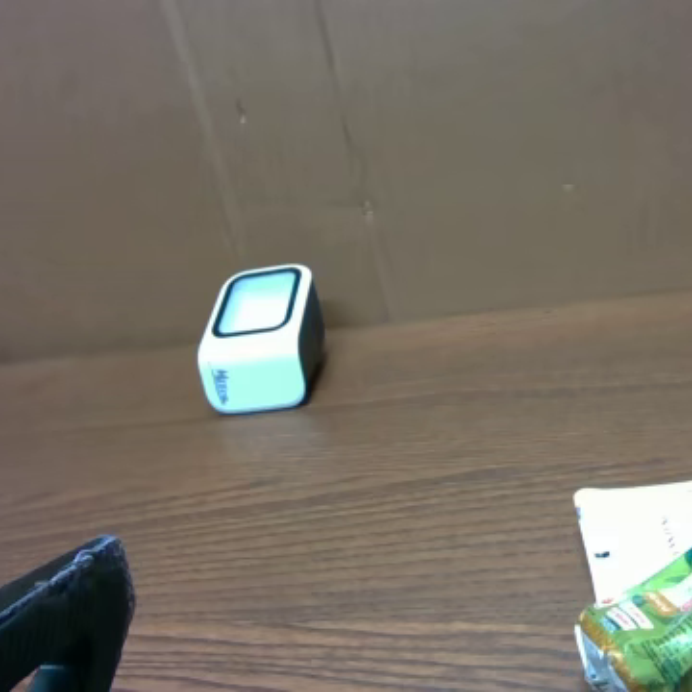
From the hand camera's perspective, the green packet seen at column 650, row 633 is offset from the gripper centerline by 11.3 cm down.
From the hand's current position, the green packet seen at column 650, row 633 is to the right.
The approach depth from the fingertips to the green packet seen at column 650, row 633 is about 8.5 cm.
